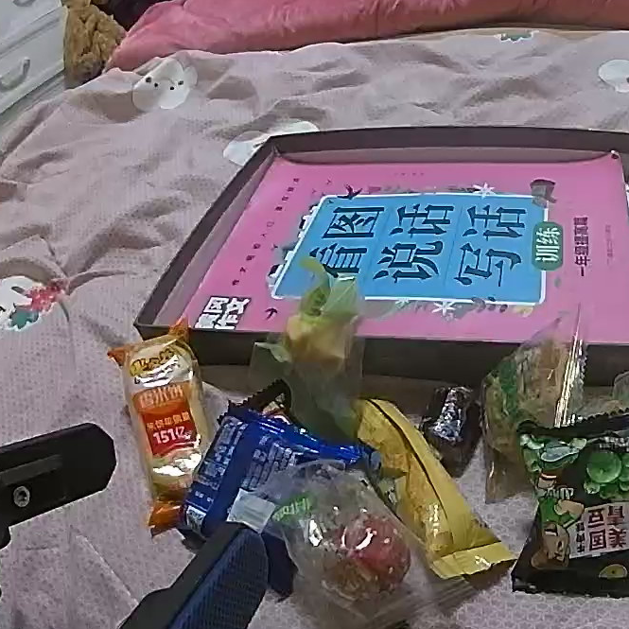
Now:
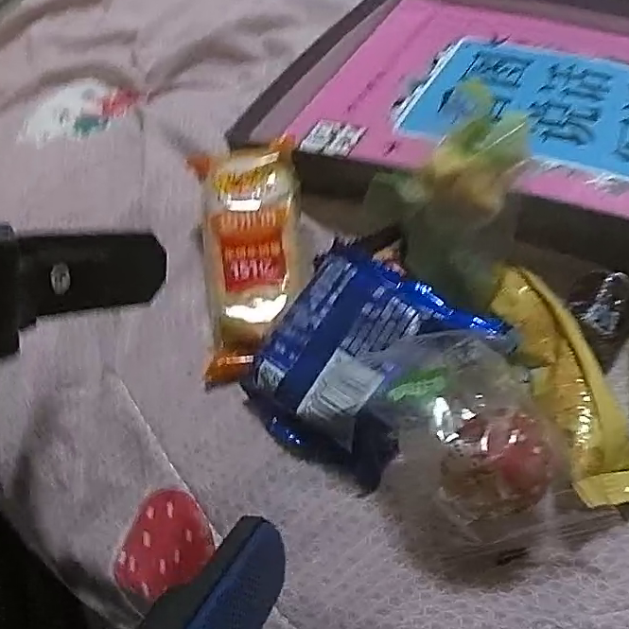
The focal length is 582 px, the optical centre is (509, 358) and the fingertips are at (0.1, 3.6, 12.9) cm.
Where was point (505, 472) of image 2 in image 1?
[363, 561]
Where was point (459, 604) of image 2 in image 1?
out of view
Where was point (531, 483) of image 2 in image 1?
[385, 567]
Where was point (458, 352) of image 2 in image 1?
[318, 477]
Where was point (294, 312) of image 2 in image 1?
[205, 465]
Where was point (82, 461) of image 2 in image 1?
[64, 606]
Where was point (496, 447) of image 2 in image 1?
[352, 543]
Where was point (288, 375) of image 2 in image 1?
[208, 514]
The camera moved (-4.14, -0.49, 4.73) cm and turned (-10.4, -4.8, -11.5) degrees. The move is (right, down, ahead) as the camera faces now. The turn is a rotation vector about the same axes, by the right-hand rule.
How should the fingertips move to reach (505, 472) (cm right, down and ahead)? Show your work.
Same point in image 1: (363, 561)
Lens distortion: too large to triangulate
Depth ≈ 15.0 cm
Right of the camera = (x - centre x) × depth / focal length = (505 - 509) × 15.0 / 582 = -0.1 cm
Down from the camera = (y - centre y) × depth / focal length = (472 - 358) × 15.0 / 582 = 2.9 cm
From the fingertips = (right, down, depth) - fingertips = (-0.1, 2.9, 15.0) - (0.1, 3.6, 12.9) = (-0.2, -0.7, 2.1) cm
Between the fingers? no
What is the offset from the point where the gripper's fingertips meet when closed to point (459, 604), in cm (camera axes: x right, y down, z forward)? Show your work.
Same point in image 1: out of view, so can't triangulate
Depth ≈ 16.9 cm
Right of the camera ≈ -1.6 cm
Down from the camera ≈ 7.7 cm
From the fingertips = (right, down, depth) - fingertips = (-1.6, 7.7, 16.9) - (0.1, 3.6, 12.9) = (-1.7, 4.1, 4.0) cm
Between the fingers? no
